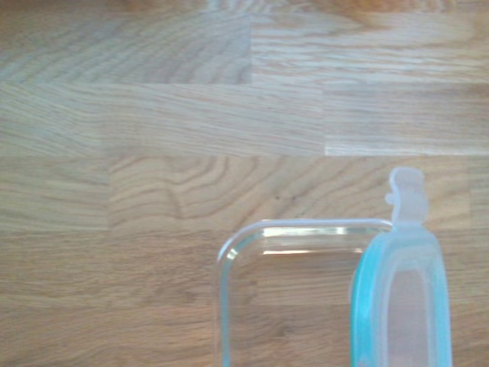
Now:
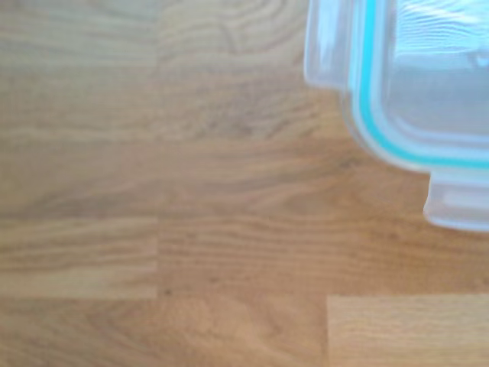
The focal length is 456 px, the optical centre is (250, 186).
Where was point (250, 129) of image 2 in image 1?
[194, 293]
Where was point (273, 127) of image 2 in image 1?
[215, 291]
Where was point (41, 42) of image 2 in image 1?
[1, 210]
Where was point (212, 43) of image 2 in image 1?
[160, 210]
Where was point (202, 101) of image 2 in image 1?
[149, 266]
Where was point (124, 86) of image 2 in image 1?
[76, 252]
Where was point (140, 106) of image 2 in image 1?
[91, 272]
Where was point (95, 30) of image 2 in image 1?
[51, 198]
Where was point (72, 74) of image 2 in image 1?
[29, 241]
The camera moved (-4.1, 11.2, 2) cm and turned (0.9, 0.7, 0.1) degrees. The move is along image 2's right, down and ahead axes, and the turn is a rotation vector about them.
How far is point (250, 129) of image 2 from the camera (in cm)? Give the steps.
In image 1: (194, 293)
Lens distortion: small
With the camera's turn undone = (194, 293) rotated by (-0.9, -0.7, -0.1) degrees = (188, 301)
Parallax in y = 301 - 129 = 172 px
Pixels from centre = 301 - 186 = 115 px
Depth = (focal length * move down - pixels from centre * move ahead) / parallax = (456 * 11.2 - 115 * 2) / 172 = (5107.2 - 230) / 172 = 4877.2 / 172 = 28.4 cm
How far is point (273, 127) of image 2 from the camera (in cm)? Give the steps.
In image 1: (215, 291)
Lens distortion: small
With the camera's turn undone = (215, 291) rotated by (-0.9, -0.7, -0.1) degrees = (209, 299)
Parallax in y = 299 - 127 = 172 px
Pixels from centre = 299 - 186 = 113 px
Depth = (focal length * move down - pixels from centre * move ahead) / parallax = (456 * 11.2 - 113 * 2) / 172 = (5107.2 - 226) / 172 = 4881.2 / 172 = 28.4 cm
